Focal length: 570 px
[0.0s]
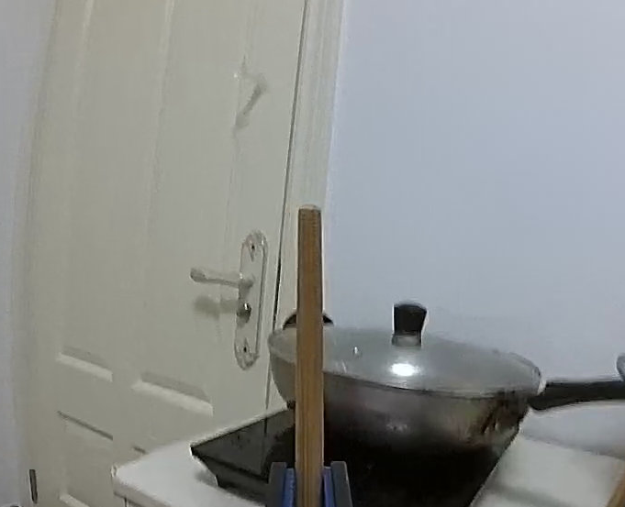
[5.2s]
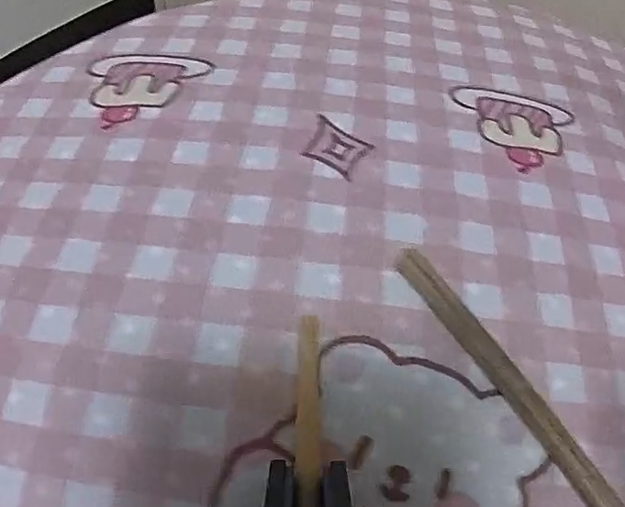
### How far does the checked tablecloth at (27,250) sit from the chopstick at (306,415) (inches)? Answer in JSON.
{"result_in": 3.9}

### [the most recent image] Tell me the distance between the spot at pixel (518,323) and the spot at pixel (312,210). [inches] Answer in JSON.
{"result_in": 2.8}

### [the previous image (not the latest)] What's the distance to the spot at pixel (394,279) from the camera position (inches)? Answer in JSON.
{"result_in": 35.8}

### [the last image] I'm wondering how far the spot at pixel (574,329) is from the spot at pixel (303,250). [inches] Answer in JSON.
{"result_in": 3.3}

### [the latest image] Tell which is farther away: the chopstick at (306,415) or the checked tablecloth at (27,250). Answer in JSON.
{"result": "checked tablecloth"}

